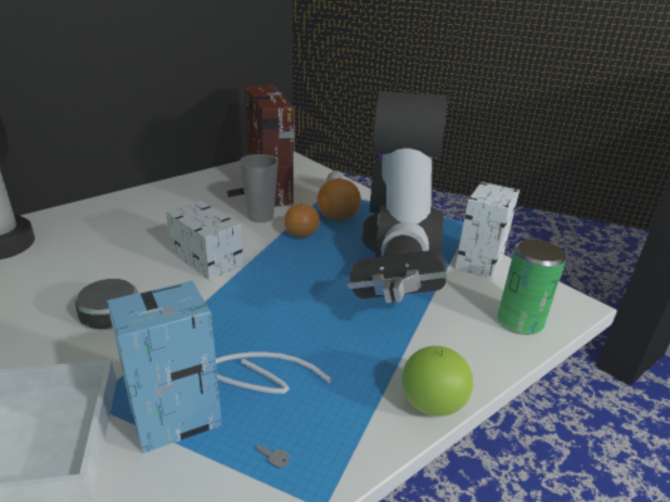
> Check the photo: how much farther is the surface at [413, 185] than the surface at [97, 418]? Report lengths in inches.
About 9.8 inches further away.
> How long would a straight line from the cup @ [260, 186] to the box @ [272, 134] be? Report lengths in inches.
Best guess: 4.1 inches.
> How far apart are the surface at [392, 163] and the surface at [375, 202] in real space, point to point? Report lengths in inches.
~4.2 inches
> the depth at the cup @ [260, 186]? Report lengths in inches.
About 38.8 inches.
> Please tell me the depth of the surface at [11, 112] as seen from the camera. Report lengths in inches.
It's roughly 36.9 inches from the lens.
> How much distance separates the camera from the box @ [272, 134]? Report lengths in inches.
40.0 inches.
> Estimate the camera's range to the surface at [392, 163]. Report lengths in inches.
32.0 inches.
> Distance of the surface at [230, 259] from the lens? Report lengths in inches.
34.3 inches from the camera.
